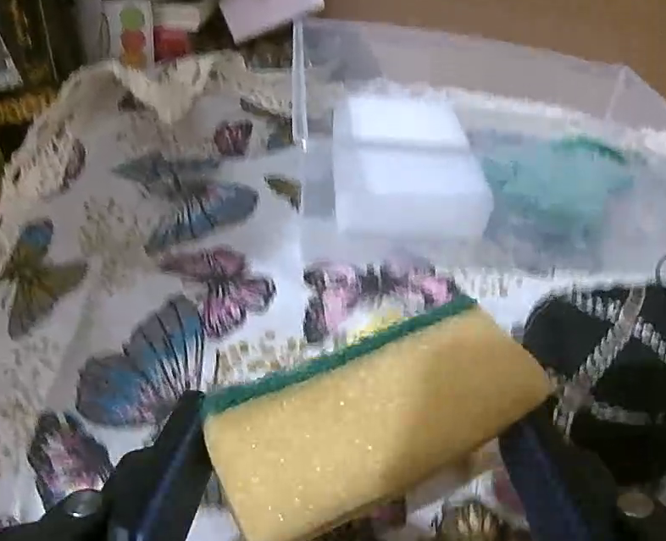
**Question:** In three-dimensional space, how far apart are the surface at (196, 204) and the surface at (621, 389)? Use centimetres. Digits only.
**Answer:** 22.4

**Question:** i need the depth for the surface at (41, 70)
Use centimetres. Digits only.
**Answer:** 24.5

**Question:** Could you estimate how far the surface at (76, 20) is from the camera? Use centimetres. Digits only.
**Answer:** 27.1

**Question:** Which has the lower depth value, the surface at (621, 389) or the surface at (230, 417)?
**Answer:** surface at (230, 417)

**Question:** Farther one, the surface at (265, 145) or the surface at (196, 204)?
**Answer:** surface at (265, 145)

